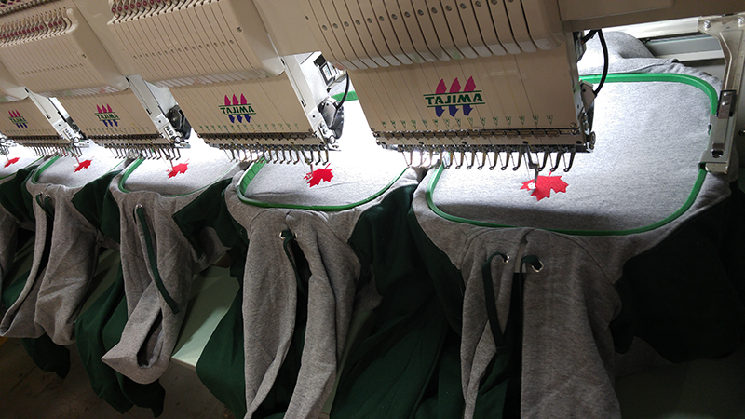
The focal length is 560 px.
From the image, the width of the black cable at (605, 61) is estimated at 0.5 cm.
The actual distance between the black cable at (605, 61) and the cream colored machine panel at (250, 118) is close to 50.2 cm.
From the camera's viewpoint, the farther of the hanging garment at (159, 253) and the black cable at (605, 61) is the hanging garment.
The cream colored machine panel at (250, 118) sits 85.9 cm from the camera.
